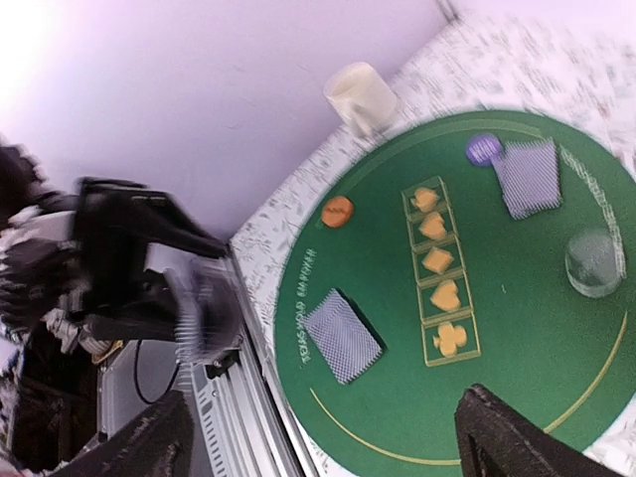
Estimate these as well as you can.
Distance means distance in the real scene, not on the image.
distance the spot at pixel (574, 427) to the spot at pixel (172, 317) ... 32.3 cm
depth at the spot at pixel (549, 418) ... 20.8 cm
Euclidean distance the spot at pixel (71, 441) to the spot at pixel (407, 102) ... 368.6 cm
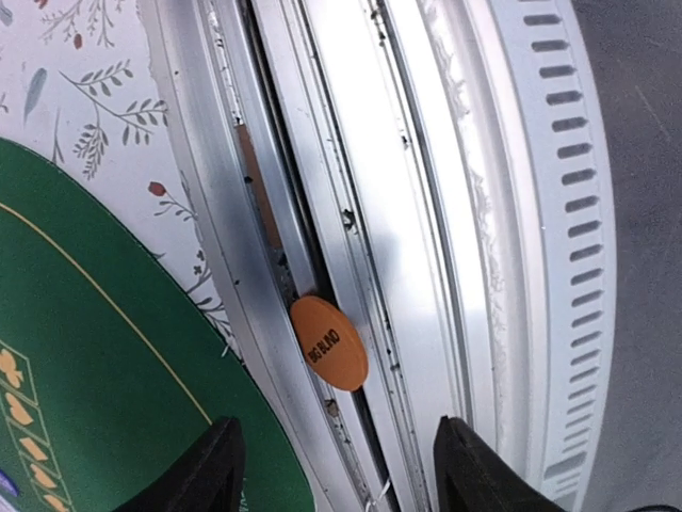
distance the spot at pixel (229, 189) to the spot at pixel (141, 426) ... 14.6 cm
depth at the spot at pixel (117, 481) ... 19.2 cm
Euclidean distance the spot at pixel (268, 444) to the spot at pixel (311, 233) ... 11.0 cm
